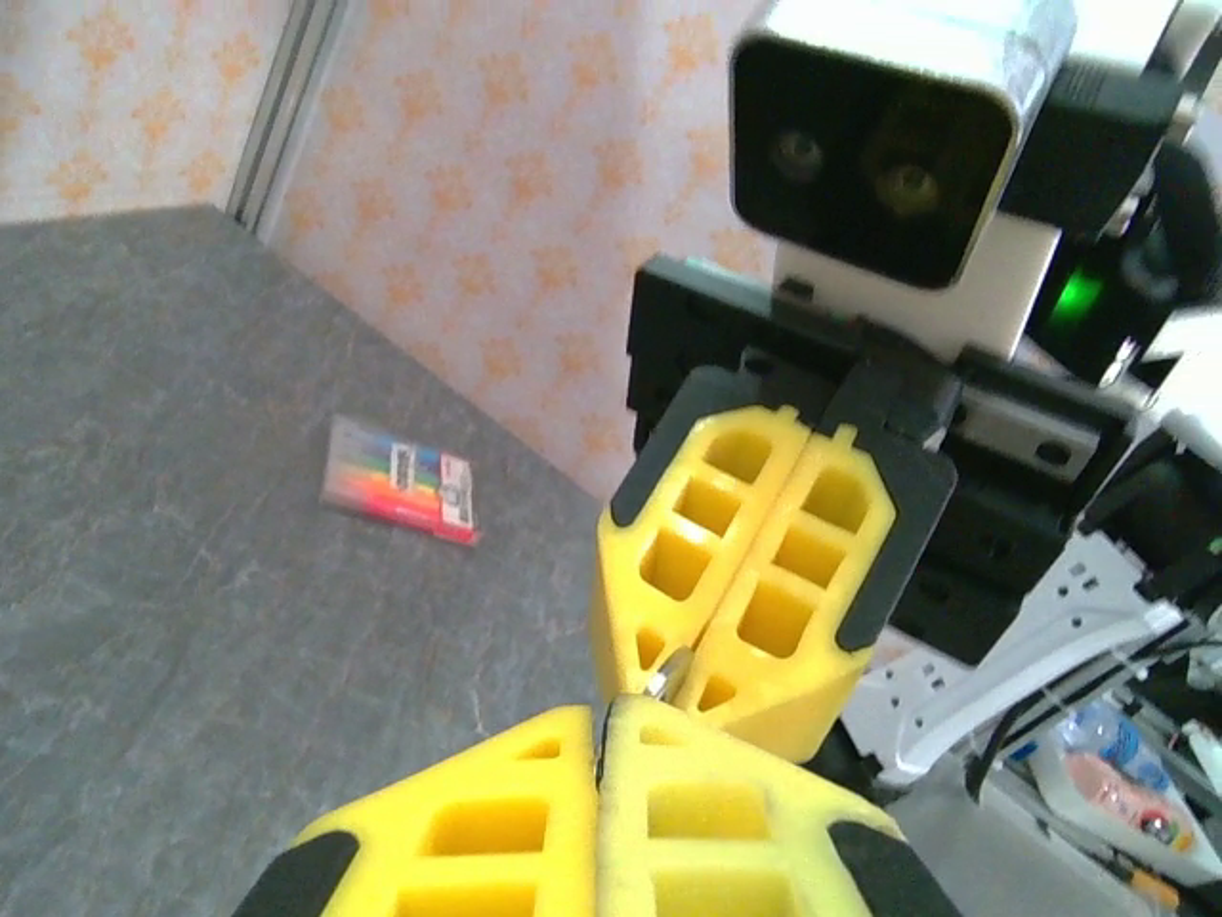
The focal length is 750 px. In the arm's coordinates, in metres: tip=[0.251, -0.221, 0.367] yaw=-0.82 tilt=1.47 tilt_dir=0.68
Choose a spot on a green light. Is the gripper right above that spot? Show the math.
Green light: at (1083, 298)
Where the gripper would land: below the picture
Error right in the picture ≈ 0.116 m
Error up in the picture ≈ 0.150 m
Picture right, in the arm's axes = (cos(yaw), sin(yaw)) = (cos(-0.82), sin(-0.82)) = (0.682, -0.731)
Picture up, in the arm's axes = (-sin(yaw), cos(yaw)) = (0.731, 0.682)
Move = error right × picture right + error up × picture up = 0.116 × (0.682, -0.731) + 0.150 × (0.731, 0.682) = (0.189, 0.018) m
Goal = tip + move = (0.251, -0.221) + (0.189, 0.018) = (0.440, -0.203) m
Length of the move = √(0.189² + 0.018²) = 0.190 m
Lined up (within 0.02 m)? 0.190 ≥ 0.02, so no
